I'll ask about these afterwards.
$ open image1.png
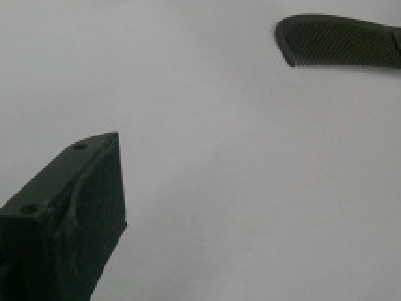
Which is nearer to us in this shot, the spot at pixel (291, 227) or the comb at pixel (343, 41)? the spot at pixel (291, 227)
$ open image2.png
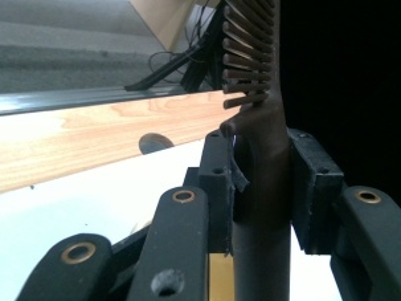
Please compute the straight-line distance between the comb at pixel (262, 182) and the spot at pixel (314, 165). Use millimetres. 18 mm
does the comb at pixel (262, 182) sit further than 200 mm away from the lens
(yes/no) no
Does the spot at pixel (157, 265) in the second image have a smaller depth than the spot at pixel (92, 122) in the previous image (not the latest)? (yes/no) yes
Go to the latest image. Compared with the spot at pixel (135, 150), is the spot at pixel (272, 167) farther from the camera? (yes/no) no
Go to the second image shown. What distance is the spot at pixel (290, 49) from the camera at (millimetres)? 1133 mm
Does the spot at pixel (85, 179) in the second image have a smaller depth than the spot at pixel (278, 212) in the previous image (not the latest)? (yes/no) no
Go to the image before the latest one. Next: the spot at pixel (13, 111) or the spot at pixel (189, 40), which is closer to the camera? the spot at pixel (13, 111)
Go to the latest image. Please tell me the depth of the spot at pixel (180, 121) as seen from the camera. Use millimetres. 436 mm
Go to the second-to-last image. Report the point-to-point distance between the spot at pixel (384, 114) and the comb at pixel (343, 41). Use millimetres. 66 mm
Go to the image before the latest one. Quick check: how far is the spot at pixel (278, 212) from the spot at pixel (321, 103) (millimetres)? 92 mm
